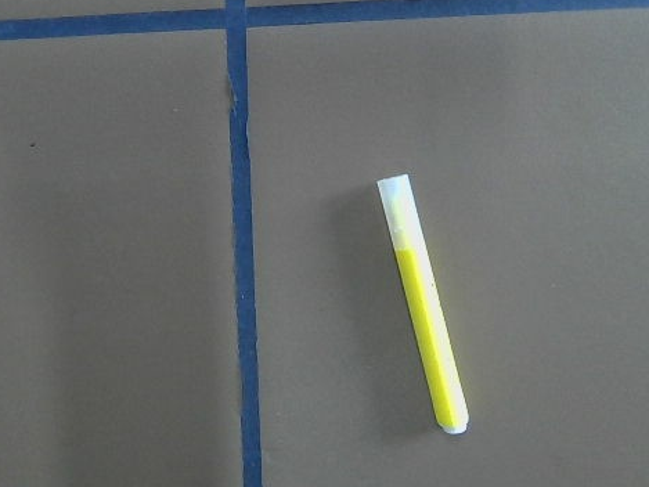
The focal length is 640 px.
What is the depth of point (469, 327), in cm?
32.7
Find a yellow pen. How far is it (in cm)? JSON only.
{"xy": [422, 306], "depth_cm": 32.0}
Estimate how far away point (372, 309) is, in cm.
33.0
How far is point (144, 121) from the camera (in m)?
0.330
